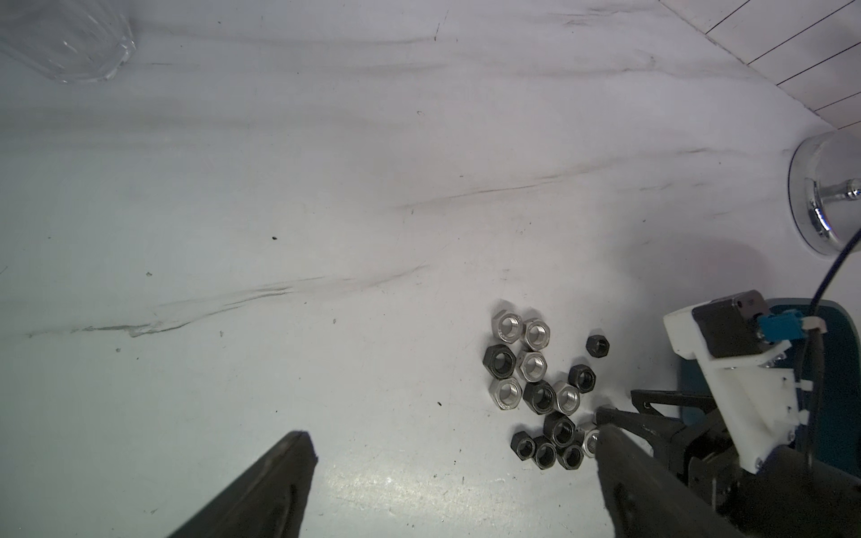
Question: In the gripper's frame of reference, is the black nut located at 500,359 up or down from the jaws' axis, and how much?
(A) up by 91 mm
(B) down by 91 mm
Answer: B

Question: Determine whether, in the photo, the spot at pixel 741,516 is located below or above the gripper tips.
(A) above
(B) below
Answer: B

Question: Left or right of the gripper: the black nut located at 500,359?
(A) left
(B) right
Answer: B

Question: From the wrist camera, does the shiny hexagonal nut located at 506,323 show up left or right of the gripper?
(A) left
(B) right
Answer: B

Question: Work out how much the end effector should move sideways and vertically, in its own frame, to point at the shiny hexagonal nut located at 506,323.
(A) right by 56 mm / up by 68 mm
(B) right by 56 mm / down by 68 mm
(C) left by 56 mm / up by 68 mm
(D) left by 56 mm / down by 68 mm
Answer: B

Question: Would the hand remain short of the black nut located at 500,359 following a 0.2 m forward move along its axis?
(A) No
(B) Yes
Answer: A

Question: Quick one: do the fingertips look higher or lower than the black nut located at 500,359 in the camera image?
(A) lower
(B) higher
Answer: A

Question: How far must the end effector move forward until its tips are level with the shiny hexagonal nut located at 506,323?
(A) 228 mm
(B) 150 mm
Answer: B

